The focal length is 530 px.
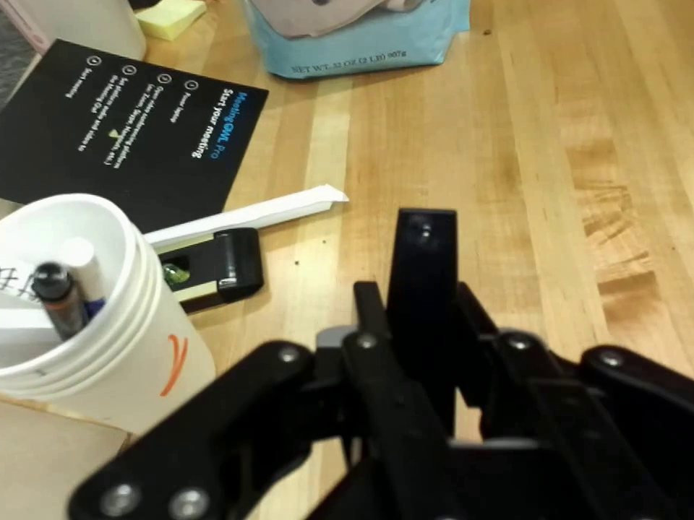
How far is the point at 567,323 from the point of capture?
264 mm

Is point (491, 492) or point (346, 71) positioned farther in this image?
point (346, 71)

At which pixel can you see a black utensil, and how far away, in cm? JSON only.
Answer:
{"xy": [425, 246], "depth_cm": 15.4}

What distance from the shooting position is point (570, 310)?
268 mm

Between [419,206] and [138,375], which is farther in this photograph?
[419,206]

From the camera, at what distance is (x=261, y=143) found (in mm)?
388

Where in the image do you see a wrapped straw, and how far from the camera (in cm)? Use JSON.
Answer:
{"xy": [261, 211], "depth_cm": 32.4}

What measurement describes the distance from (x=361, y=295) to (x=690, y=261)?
199 mm

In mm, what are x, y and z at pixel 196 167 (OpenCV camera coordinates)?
(-106, -65, 369)

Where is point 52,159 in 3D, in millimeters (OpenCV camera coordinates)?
(-201, -69, 351)

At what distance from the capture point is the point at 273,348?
11.9 cm

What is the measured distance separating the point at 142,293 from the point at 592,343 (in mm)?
204

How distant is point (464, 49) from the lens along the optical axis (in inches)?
15.88

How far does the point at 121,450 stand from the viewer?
267mm

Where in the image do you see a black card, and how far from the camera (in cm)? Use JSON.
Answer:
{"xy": [144, 144], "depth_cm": 37.2}

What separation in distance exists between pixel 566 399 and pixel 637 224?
0.224m

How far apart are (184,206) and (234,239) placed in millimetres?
57

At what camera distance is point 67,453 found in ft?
0.890

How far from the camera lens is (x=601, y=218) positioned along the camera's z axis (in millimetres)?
295

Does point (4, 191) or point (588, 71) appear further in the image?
point (588, 71)

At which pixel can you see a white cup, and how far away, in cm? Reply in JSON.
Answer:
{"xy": [165, 360], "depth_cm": 22.3}
